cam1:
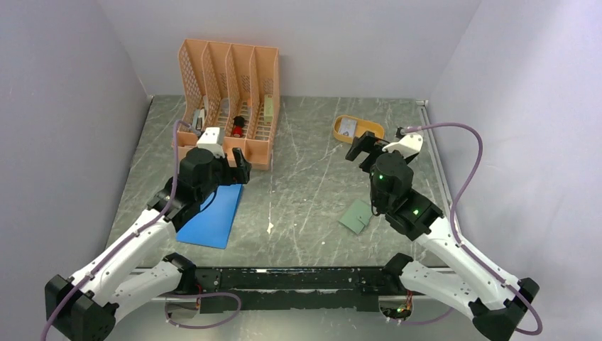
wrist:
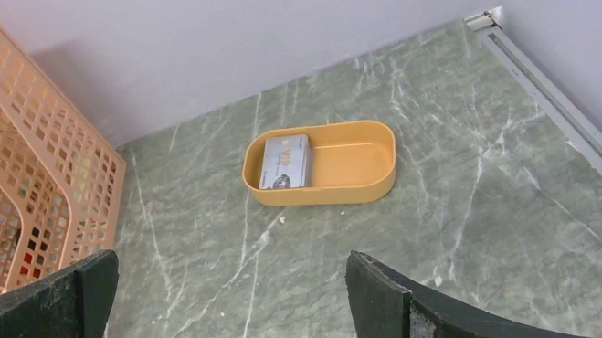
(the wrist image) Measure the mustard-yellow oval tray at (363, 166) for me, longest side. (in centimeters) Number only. 19.5
